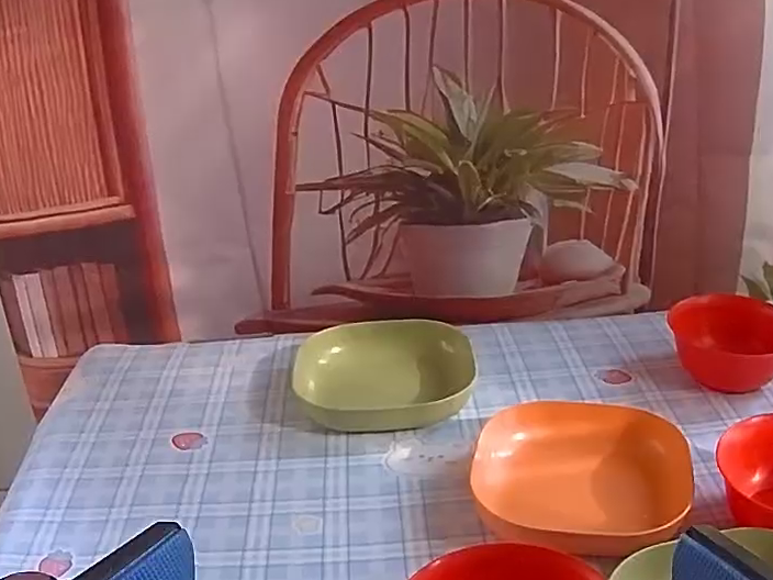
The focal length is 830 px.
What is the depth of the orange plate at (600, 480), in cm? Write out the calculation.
Real span ≈ 14.9 cm
Edge pixels: (470, 473), (691, 484)
Span in the image = √((691 − 470)² + (484 − 473)²) = 221 px
Distance = focal length × real span / span in the image = 830 × 14.9 / 221 = 56.0 cm
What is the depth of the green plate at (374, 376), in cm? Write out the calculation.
Real span ≈ 15.1 cm
Edge pixels: (292, 375), (475, 375)
Span in the image = 475 − 292 = 183 px
Distance = focal length × real span / span in the image = 830 × 15.1 / 183 = 68.5 cm
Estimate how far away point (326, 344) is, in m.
0.712
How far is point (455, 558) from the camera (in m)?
0.433
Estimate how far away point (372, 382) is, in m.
0.697
